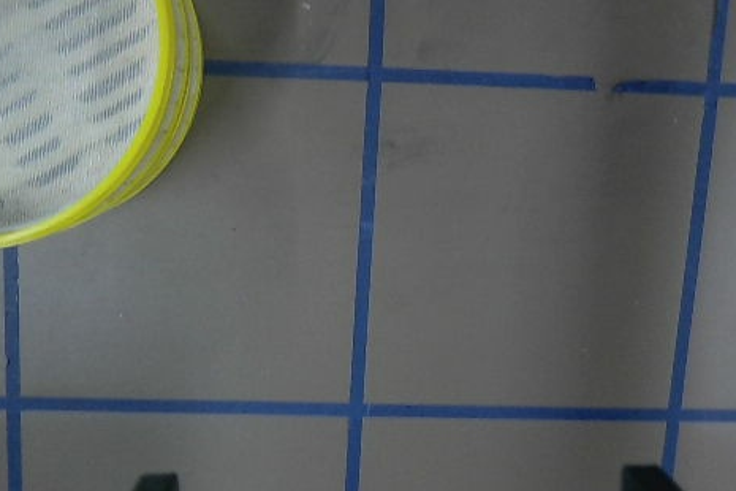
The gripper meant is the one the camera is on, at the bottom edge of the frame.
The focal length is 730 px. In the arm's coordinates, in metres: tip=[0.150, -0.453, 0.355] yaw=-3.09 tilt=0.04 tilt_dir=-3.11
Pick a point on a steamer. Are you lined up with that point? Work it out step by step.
Steamer: at (173, 26)
Spot straight below the gripper: (338, 251)
Offset right in the picture ≈ -0.085 m
Offset up in the picture ≈ 0.136 m
Picture right, in the arm's axes = (cos(yaw), sin(yaw)) = (cos(-3.09), sin(-3.09)) = (-0.999, -0.052)
Picture up, in the arm's axes = (-sin(yaw), cos(yaw)) = (0.052, -0.999)
Move = offset right × picture right + offset up × picture up = -0.085 × (-0.999, -0.052) + 0.136 × (0.052, -0.999) = (0.092, -0.131) m
New position = tip + move = (0.150, -0.453) + (0.092, -0.131) = (0.242, -0.584) m
Length of the move = √(0.092² + (-0.131)²) = 0.160 m
Lined up (within 0.02 m)? 0.160 ≥ 0.02, so no
